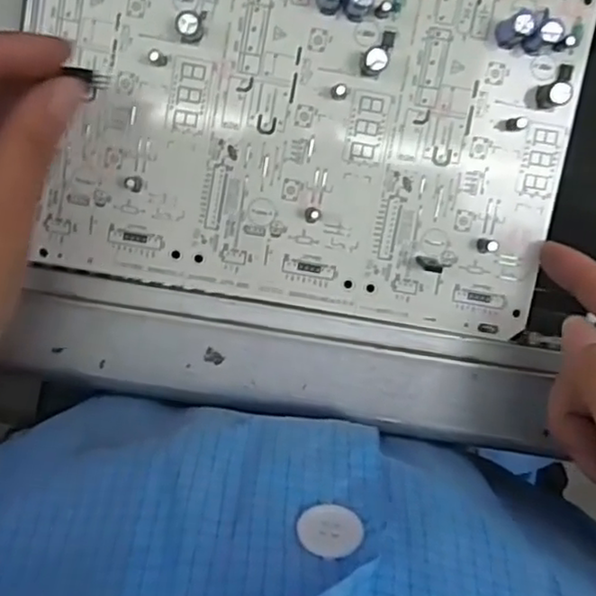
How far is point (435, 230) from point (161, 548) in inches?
6.67

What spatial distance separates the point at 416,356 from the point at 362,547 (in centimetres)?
10.2

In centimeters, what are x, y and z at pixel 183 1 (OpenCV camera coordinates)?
(-4.8, -12.3, 26.2)

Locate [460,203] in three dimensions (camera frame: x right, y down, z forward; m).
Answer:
(0.070, -0.042, 0.287)

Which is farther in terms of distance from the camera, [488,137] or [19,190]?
[488,137]

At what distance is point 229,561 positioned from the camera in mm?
198

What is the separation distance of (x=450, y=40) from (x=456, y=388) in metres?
0.148

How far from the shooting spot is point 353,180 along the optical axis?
0.282 m

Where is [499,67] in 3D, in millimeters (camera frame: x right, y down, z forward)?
(85, -98, 275)

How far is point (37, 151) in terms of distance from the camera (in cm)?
20.4

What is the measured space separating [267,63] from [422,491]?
0.586ft

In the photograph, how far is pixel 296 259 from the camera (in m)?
0.288

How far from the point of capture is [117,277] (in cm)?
28.9

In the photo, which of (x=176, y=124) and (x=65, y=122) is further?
(x=176, y=124)

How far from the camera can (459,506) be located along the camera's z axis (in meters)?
0.238

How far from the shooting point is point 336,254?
28.9 cm

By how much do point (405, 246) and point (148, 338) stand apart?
119 mm

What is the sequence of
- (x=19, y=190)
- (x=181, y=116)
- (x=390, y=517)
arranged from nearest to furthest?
(x=19, y=190) < (x=390, y=517) < (x=181, y=116)

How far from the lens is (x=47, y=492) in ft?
0.716

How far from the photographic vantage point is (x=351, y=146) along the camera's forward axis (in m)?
0.279

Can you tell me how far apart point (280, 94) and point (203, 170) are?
4.6cm

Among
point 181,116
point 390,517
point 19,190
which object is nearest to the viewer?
point 19,190
